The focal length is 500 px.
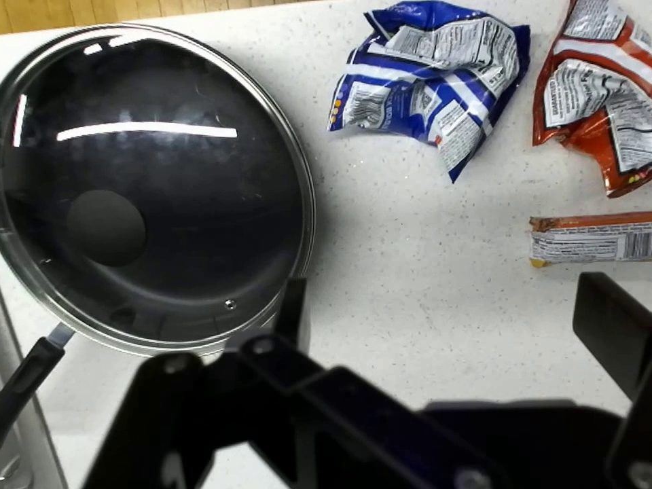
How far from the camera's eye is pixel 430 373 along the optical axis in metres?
0.495

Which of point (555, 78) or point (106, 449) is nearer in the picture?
point (106, 449)

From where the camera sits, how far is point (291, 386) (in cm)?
9.8

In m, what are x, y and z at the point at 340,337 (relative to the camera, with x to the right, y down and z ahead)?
(0.015, 0.093, 0.497)

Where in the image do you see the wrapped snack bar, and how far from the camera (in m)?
(610, 238), 0.409 m

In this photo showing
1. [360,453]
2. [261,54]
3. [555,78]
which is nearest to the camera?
[360,453]

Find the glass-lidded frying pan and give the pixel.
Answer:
(196, 196)

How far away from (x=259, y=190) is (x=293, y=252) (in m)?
0.062

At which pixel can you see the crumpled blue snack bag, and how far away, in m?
(433, 81), 0.377 m

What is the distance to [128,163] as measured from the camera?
43.8cm

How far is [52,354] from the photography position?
0.471 metres

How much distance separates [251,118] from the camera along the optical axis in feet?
1.347

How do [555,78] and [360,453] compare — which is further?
[555,78]

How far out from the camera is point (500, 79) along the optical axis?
35.5cm

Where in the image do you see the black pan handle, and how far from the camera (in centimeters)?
(15, 400), 48.0 centimeters

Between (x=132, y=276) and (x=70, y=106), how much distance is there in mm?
163

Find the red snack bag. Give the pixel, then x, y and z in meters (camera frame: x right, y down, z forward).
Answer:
[623,96], at (0.216, -0.108, 0.353)

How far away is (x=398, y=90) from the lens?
372 millimetres

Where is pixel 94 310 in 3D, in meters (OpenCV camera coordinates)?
(-0.220, 0.063, 0.484)

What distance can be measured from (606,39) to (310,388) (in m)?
0.390

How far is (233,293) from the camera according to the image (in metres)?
0.482

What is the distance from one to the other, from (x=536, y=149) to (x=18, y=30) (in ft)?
5.048
